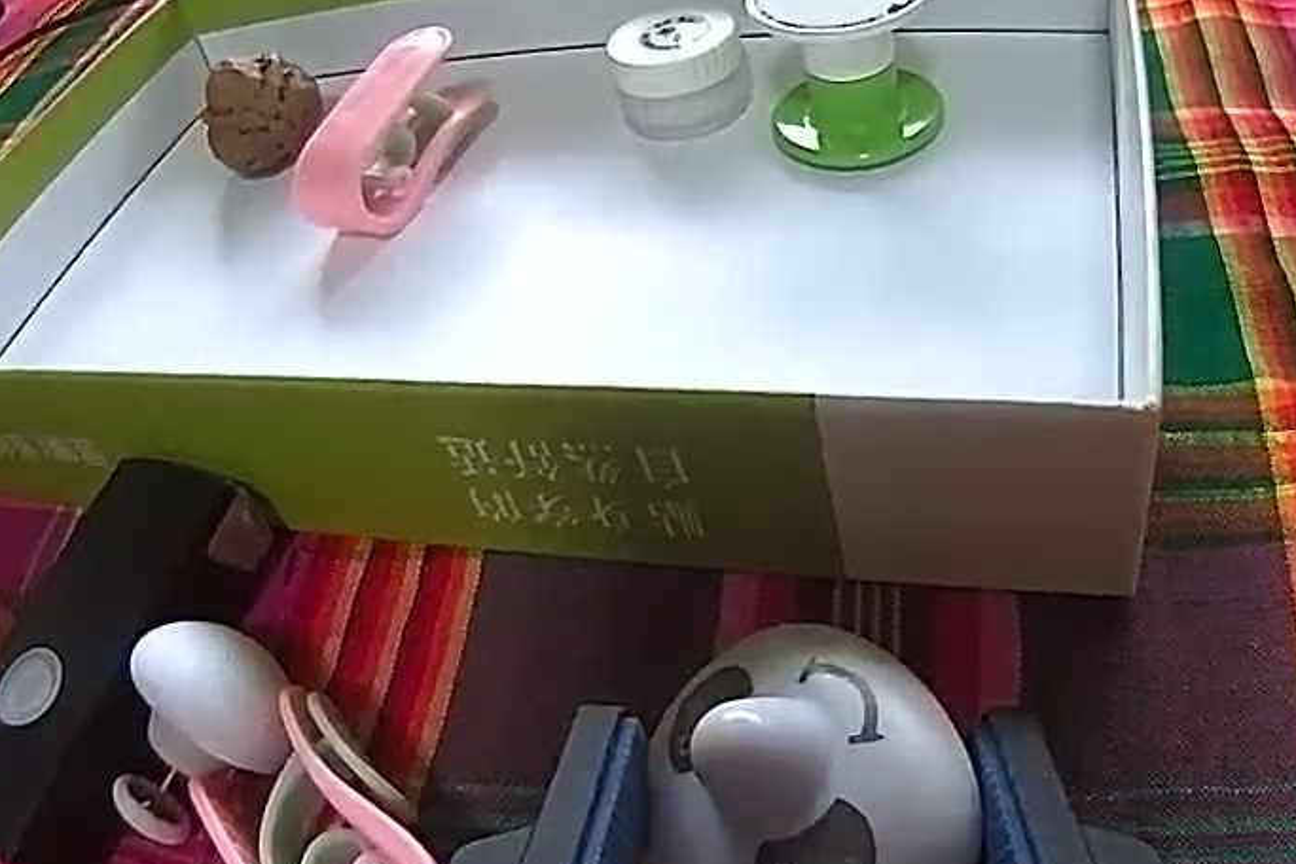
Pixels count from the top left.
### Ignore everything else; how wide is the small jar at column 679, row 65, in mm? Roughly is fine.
Something like 26 mm.

